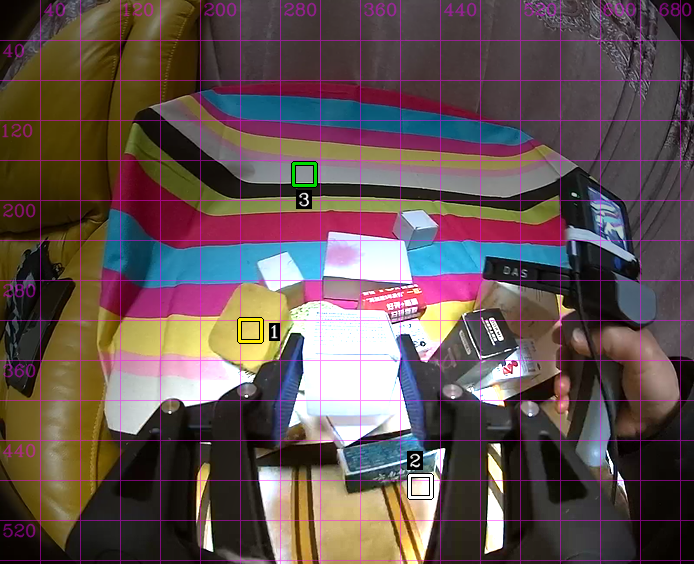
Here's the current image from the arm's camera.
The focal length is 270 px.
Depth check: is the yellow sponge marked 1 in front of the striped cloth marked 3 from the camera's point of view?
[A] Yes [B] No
[A]

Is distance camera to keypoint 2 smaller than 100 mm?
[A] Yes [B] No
[B]

